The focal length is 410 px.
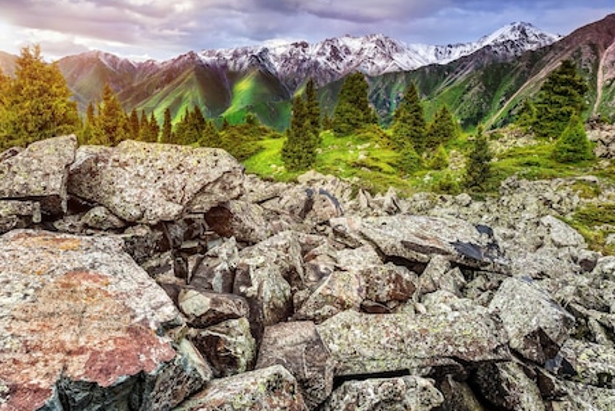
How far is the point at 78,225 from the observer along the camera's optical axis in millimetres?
11663

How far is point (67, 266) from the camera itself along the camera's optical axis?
881 centimetres

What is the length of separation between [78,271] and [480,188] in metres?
49.1

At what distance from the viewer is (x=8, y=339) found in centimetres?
688

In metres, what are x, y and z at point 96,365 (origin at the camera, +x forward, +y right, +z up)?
(6.74, -3.40, -2.56)

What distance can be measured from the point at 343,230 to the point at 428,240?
3077mm

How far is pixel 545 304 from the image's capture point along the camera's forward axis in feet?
38.7

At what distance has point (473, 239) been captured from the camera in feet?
51.6

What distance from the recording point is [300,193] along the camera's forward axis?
22.4m

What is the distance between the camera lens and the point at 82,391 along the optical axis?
6.48 metres

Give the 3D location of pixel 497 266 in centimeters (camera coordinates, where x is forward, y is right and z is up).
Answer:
(1482, 665, -211)

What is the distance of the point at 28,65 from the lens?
137ft

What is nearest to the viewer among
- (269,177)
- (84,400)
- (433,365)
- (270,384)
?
(84,400)

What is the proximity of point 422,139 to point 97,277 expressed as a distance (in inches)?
2898

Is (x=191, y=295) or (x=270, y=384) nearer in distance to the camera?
(x=270, y=384)

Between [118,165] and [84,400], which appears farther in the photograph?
[118,165]

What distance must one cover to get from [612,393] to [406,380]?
242 inches

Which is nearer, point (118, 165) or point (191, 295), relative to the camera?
point (191, 295)

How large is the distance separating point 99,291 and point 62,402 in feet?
7.76

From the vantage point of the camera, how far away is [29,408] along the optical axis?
5983 millimetres

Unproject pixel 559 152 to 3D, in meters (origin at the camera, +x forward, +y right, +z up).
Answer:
(60.32, 36.29, 7.69)

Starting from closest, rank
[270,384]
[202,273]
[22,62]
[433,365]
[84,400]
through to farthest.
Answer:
[84,400]
[270,384]
[433,365]
[202,273]
[22,62]

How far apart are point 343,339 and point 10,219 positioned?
915 cm
